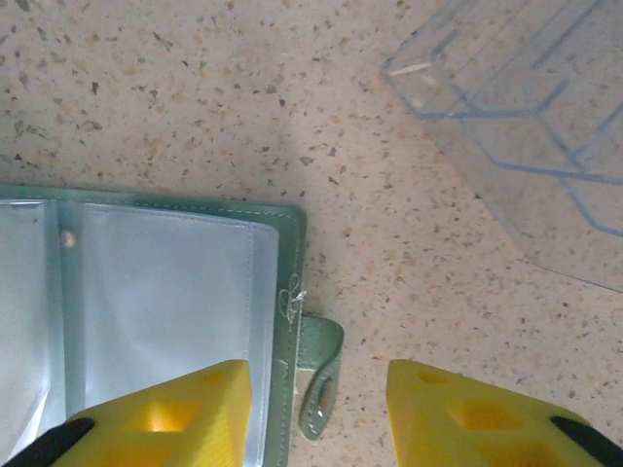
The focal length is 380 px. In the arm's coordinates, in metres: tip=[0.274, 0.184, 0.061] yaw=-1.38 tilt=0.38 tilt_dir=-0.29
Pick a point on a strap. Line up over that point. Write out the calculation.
Strap: pixel (321, 341)
Spot straight below the gripper: (293, 313)
Error right in the picture ≈ 0.011 m
Error up in the picture ≈ -0.012 m
Picture right, in the arm's axes = (cos(yaw), sin(yaw)) = (cos(-1.38), sin(-1.38)) = (0.190, -0.982)
Picture up, in the arm's axes = (-sin(yaw), cos(yaw)) = (0.982, 0.190)
Move = error right · picture right + error up · picture up = 0.011 · (0.190, -0.982) + (-0.012) · (0.982, 0.190) = (-0.010, -0.013) m
Target = tip + move = (0.274, 0.184) + (-0.010, -0.013) = (0.264, 0.171) m
Length of the move = √((-0.010)² + (-0.013)²) = 0.016 m
Lined up before moving (within 0.02 m)? 0.016 < 0.02, so yes
